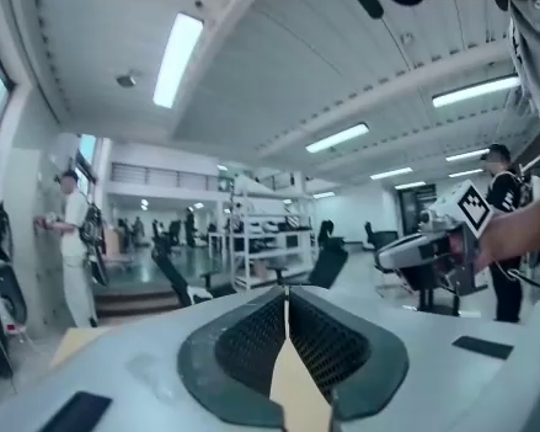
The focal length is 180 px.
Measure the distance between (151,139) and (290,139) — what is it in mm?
2504

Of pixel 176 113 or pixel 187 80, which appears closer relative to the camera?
pixel 187 80

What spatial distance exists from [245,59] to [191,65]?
604 mm

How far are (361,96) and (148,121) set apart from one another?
3388 millimetres

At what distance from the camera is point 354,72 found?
5.639ft

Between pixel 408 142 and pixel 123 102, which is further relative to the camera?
pixel 408 142

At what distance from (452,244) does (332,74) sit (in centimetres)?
243.1

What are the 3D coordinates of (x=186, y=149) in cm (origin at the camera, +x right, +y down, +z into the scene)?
(-162.2, -124.6, 328.5)

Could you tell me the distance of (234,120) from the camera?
2.849 meters

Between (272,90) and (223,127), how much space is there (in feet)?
4.193

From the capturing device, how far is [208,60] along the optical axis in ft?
4.564

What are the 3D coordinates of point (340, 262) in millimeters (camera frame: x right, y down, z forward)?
(670, 462, 1715)

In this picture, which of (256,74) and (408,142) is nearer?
(256,74)

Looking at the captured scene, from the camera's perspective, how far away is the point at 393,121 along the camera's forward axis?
106.89 inches

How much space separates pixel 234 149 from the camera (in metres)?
3.914

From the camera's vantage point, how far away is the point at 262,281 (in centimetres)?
359.2

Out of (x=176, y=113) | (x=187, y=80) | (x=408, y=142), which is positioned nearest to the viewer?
(x=187, y=80)

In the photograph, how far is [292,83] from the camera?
78.54 inches

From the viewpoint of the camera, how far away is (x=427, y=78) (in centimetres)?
140.9

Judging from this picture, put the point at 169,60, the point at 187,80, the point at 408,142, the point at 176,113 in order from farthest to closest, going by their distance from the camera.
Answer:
the point at 408,142
the point at 176,113
the point at 187,80
the point at 169,60

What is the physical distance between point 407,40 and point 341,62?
767 millimetres

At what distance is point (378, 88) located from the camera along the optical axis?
6.252 ft

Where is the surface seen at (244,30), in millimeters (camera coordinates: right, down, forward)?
(-273, -1704, 1237)
